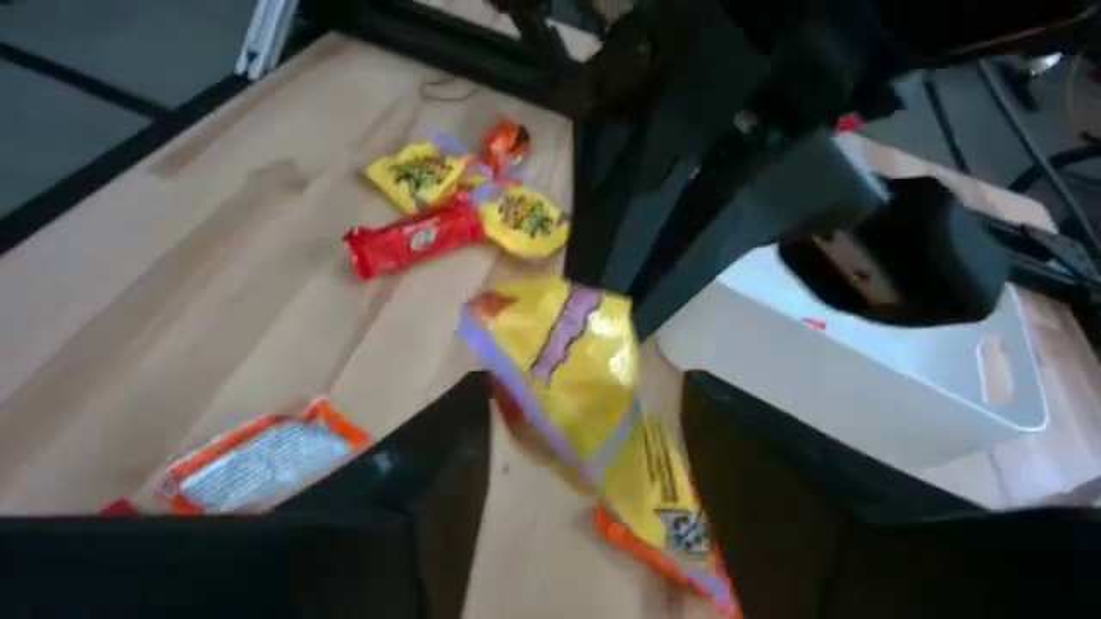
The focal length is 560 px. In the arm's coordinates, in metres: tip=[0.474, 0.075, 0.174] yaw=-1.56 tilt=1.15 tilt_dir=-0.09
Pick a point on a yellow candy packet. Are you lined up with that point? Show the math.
Yellow candy packet: pixel (415, 174)
Where the gripper would land if it went straight down: (601, 402)
Offset right in the image ≈ -0.073 m
Offset up in the image ≈ 0.274 m
Image right, in the arm's axes = (cos(yaw), sin(yaw)) = (cos(-1.56), sin(-1.56)) = (0.011, -1.000)
Image up, in the arm's axes = (-sin(yaw), cos(yaw)) = (1.000, 0.011)
Move = offset right × image right + offset up × image up = -0.073 × (0.011, -1.000) + 0.274 × (1.000, 0.011) = (0.273, 0.076) m
New position = tip + move = (0.474, 0.075) + (0.273, 0.076) = (0.747, 0.151) m
Distance to move = √(0.273² + 0.076²) = 0.283 m
Lined up (within 0.02 m)? 0.283 ≥ 0.02, so no
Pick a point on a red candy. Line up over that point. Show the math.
Red candy: pixel (437, 231)
Where the gripper would land if it went straight down: (601, 402)
Offset right in the image ≈ -0.050 m
Offset up in the image ≈ 0.218 m
Image right, in the arm's axes = (cos(yaw), sin(yaw)) = (cos(-1.56), sin(-1.56)) = (0.011, -1.000)
Image up, in the arm's axes = (-sin(yaw), cos(yaw)) = (1.000, 0.011)
Move = offset right × image right + offset up × image up = -0.050 × (0.011, -1.000) + 0.218 × (1.000, 0.011) = (0.217, 0.052) m
New position = tip + move = (0.474, 0.075) + (0.217, 0.052) = (0.691, 0.127) m
Distance to move = √(0.217² + 0.052²) = 0.223 m
Lined up already (within 0.02 m)? 0.223 ≥ 0.02, so no
